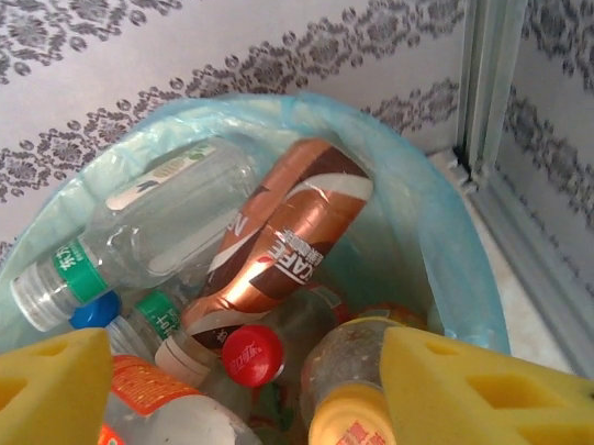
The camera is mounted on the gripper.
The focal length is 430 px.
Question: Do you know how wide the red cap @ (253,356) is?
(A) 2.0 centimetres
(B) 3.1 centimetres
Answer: (B) 3.1 centimetres

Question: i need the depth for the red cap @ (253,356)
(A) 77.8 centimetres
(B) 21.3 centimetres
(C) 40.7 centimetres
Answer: (B) 21.3 centimetres

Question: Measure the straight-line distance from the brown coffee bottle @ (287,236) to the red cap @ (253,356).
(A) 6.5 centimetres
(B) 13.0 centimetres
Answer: (A) 6.5 centimetres

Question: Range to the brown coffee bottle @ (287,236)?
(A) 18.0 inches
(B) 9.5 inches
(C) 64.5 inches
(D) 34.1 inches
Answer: (B) 9.5 inches

